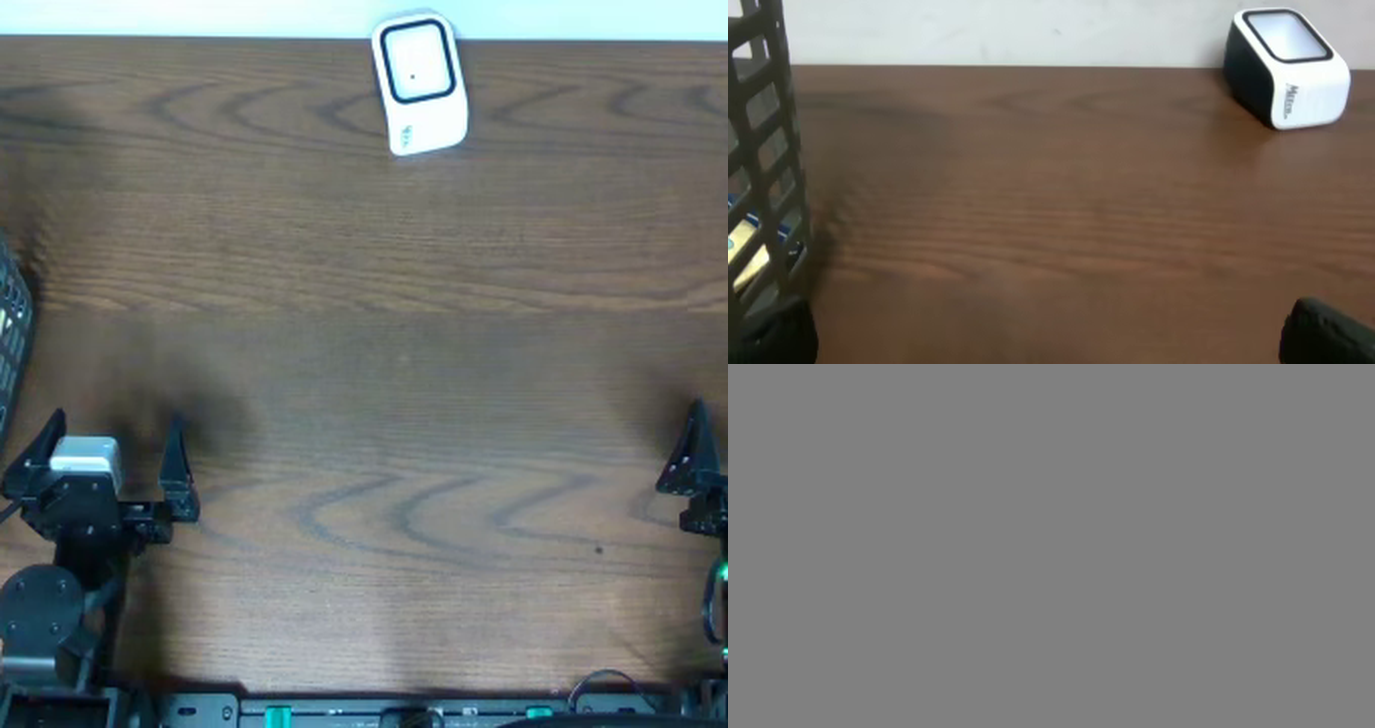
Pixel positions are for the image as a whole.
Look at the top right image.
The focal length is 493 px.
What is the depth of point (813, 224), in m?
0.357
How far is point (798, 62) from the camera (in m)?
0.605
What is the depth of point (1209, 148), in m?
0.448
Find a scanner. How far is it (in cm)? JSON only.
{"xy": [1288, 66], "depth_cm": 45.5}
